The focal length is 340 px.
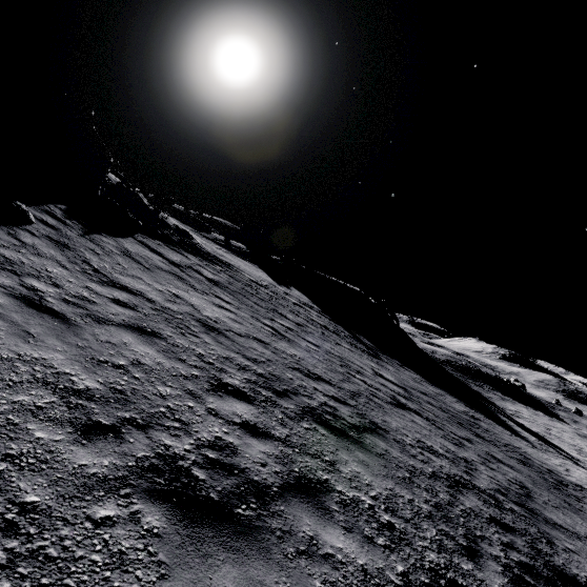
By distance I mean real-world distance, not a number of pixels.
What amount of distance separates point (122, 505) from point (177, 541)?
586 mm

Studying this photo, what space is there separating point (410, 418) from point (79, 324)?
1001 cm

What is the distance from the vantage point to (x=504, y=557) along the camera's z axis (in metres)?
5.89

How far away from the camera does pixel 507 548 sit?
20.5 ft

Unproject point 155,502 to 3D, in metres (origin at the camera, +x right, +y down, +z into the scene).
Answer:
(-1.33, 2.01, 3.30)

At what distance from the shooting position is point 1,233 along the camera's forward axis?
7.34 m

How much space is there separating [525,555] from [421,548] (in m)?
3.17

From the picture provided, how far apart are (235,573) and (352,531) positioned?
196cm

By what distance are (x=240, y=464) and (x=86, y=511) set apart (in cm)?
195

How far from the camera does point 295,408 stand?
7048mm

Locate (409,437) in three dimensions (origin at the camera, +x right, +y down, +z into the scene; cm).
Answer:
(319, 395, 930)

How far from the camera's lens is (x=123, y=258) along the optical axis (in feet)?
34.5

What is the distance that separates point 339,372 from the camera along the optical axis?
11.8 m

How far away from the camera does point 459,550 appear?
5325 millimetres

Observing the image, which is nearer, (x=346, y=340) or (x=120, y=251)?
(x=120, y=251)

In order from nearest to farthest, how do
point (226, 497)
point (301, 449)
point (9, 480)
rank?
point (9, 480), point (226, 497), point (301, 449)

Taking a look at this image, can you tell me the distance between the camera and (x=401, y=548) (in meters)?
4.62

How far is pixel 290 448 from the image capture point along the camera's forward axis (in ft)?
18.1

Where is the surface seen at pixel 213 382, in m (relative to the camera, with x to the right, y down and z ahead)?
(-1.47, 1.63, 6.22)

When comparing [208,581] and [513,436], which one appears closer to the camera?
[208,581]

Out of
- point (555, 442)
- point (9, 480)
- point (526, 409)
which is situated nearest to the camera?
point (9, 480)

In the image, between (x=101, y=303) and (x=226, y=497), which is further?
(x=101, y=303)

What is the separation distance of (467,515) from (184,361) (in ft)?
20.5
